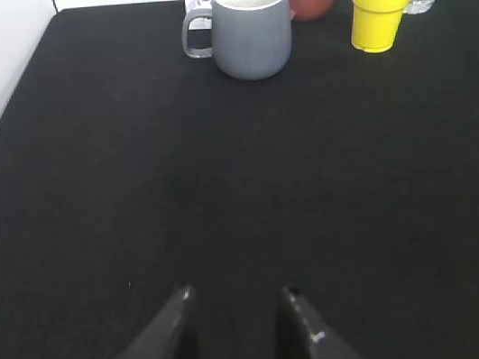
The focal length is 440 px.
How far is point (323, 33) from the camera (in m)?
0.548
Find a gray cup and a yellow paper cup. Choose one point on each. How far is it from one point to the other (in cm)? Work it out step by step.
Gray cup: pixel (252, 29), depth ≈ 44.8 cm
Yellow paper cup: pixel (375, 17), depth ≈ 48.4 cm
Offset across the image ≈ 13.8 cm
Depth offset = 48.4 - 44.8 = 3.6 cm
Total distance = sqrt(offset across the image^2 + depth offset^2) = sqrt(13.8^2 + 3.6^2) = 14.3 cm
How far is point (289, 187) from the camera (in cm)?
38.3
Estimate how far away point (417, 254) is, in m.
0.329
